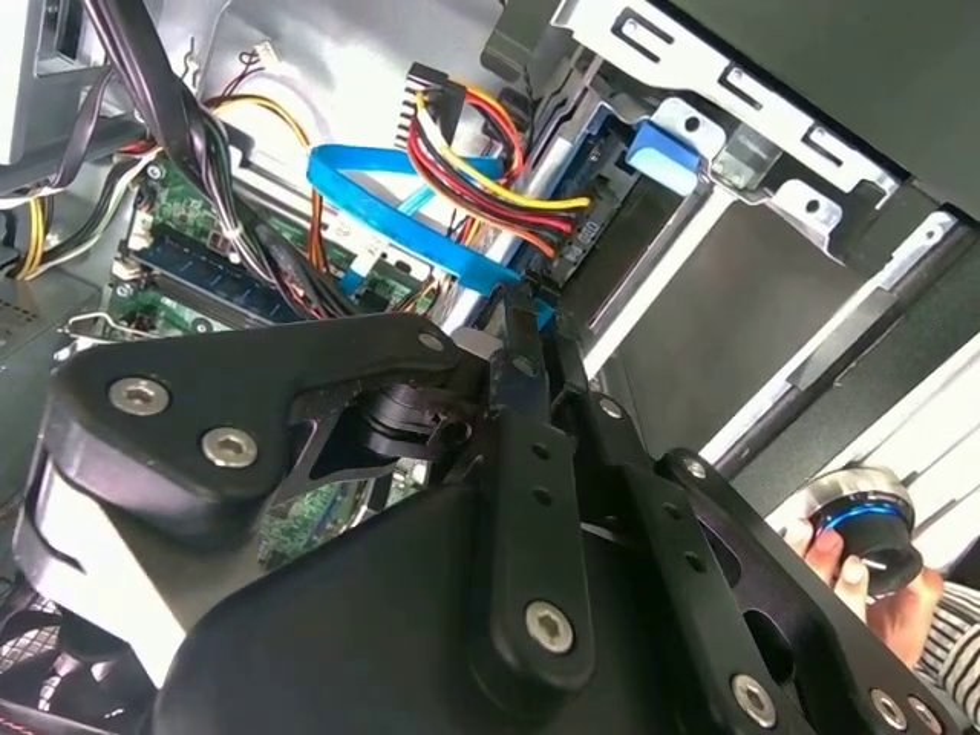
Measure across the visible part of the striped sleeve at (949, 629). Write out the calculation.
True size ≈ 11.5 cm
Edges: (949, 582), (949, 695)
Apparent size = 695 - 582 = 113 px
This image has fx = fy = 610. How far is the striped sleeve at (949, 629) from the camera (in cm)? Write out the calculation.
Depth = focal length × true size / apparent size = 610 × 11.5 / 113 = 62.1 cm
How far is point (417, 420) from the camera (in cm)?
11.0
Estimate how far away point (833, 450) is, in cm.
15.9
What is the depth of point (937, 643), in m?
0.642
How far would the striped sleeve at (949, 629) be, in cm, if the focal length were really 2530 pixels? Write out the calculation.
Depth = focal length × true size / apparent size = 2530 × 11.5 / 113 = 257.5 cm
